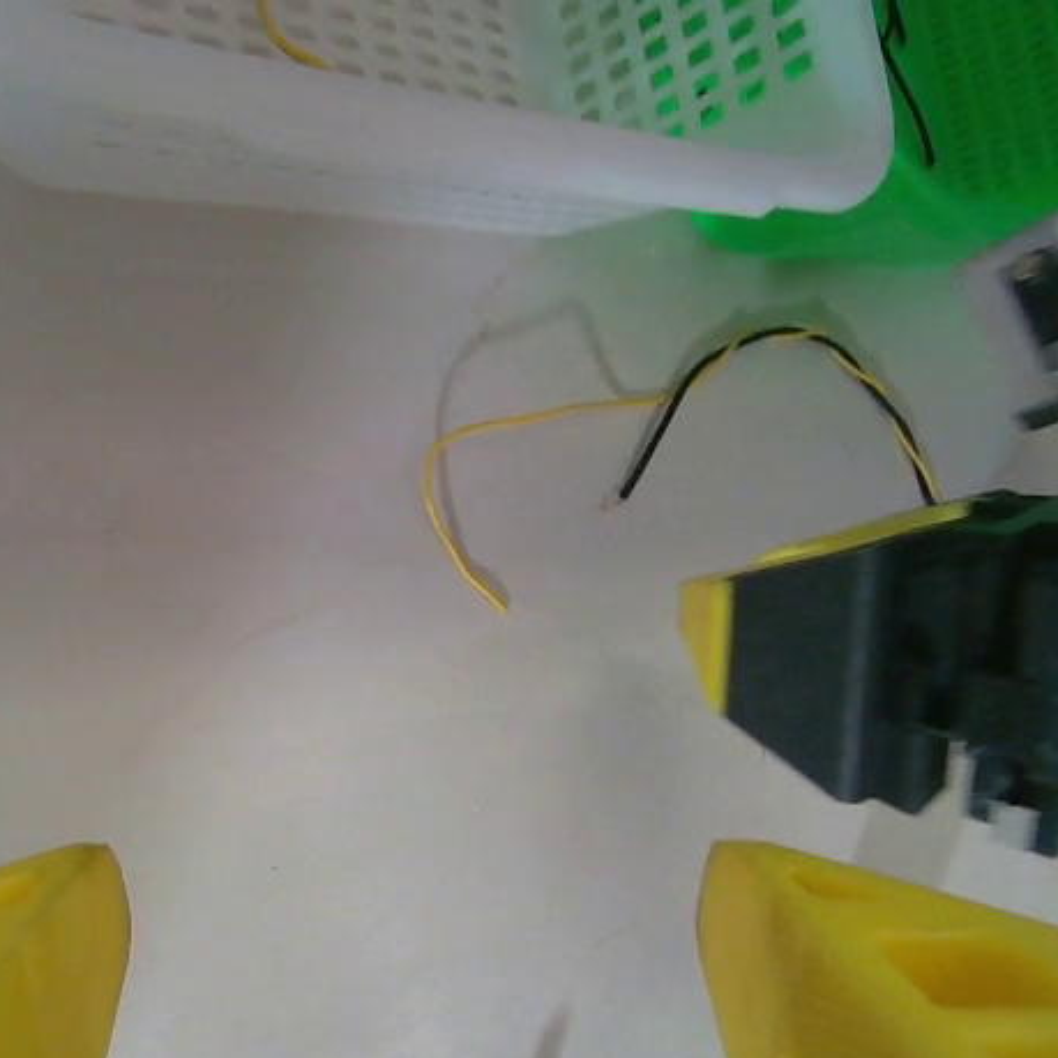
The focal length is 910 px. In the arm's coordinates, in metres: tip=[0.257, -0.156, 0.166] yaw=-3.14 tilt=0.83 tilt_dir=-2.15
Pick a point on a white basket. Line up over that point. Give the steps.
White basket: at (605, 104)
Going straight down, the gripper lands at: (93, 813)
Error right in the picture ≈ 0.148 m
Error up in the picture ≈ 0.232 m
Picture right, in the arm's axes = (cos(yaw), sin(yaw)) = (cos(-3.14), sin(-3.14)) = (-1.000, -0.002)
Picture up, in the arm's axes = (-sin(yaw), cos(yaw)) = (0.002, -1.000)
Move = error right · picture right + error up · picture up = 0.148 · (-1.000, -0.002) + 0.232 · (0.002, -1.000) = (-0.148, -0.232) m
Goal = tip + move = (0.257, -0.156) + (-0.148, -0.232) = (0.109, -0.388) m
Length of the move = √((-0.148)² + (-0.232)²) = 0.275 m
Lined up before moving (within 0.02 m)? 0.275 ≥ 0.02, so no
